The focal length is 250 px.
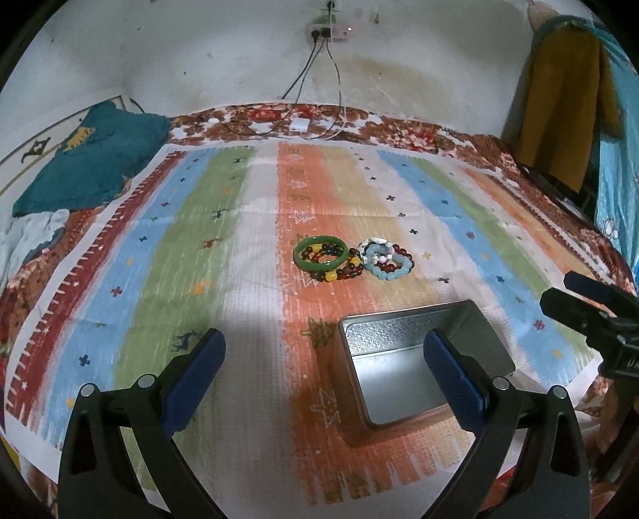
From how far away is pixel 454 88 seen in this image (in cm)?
86.5

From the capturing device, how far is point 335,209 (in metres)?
0.44

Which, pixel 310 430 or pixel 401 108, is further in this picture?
pixel 401 108

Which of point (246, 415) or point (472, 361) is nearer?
point (472, 361)

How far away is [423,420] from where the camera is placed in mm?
139

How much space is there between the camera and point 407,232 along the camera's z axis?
41.1 centimetres

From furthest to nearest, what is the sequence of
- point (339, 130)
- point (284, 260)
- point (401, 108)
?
point (401, 108), point (339, 130), point (284, 260)

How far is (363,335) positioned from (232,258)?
0.20 meters

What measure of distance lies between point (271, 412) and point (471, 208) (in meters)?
0.61

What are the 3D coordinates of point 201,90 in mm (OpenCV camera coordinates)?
(-543, -767, 782)

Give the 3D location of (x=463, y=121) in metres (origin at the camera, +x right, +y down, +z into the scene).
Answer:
(0.744, -0.761, 0.989)

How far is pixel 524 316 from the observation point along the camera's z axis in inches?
11.02

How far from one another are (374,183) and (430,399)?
18.73 inches

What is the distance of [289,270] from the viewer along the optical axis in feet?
1.03

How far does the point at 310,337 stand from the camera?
0.801 feet

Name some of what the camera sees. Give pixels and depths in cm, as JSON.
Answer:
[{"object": "striped cloth", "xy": [168, 248], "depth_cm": 31.5}]

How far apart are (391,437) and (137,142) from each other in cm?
89.7

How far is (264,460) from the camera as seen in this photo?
143 mm
